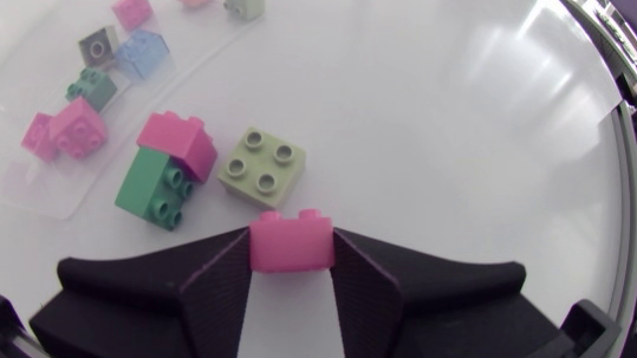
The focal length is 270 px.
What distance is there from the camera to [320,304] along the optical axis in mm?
118

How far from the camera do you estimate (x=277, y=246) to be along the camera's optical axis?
95 mm

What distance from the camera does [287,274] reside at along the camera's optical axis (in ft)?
0.40

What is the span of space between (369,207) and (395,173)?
0.03 metres

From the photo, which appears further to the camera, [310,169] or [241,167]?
[310,169]

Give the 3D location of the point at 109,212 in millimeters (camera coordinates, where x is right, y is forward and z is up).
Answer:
(-124, 124, -22)

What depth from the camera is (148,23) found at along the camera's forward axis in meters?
0.19

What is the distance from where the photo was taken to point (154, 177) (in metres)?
0.10

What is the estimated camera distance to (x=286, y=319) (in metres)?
0.12

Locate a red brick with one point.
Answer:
(291,241)

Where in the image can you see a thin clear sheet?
[56,194]

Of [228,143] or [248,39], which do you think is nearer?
[228,143]

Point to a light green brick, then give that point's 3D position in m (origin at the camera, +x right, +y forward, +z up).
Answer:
(264, 167), at (-0.025, 0.121, 0.005)

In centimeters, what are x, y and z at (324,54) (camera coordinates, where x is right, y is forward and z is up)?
(0.6, 17.5, 8.7)

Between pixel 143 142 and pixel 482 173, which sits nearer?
pixel 143 142

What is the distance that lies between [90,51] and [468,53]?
322 millimetres

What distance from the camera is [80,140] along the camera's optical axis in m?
0.12

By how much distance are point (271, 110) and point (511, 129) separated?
0.18 m

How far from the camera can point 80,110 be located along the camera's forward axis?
11.0 cm

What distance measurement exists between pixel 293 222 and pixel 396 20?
0.20 metres
